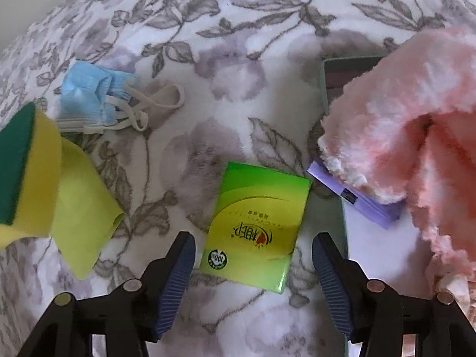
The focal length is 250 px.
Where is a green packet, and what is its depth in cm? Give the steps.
Pixel: (261, 204)
Edges: (240, 282), (269, 169)
Size in pixels = sqrt((269 - 240)^2 + (282 - 169)^2) = 117 px
Actual size: about 6.1 cm
Distance = focal length * actual size / size in pixels = 250 * 6.1 / 117 = 13.0 cm
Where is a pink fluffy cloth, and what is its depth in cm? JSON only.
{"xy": [447, 128], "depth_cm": 7.7}
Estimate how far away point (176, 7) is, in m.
0.193
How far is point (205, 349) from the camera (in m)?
0.135
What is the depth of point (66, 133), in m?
0.190
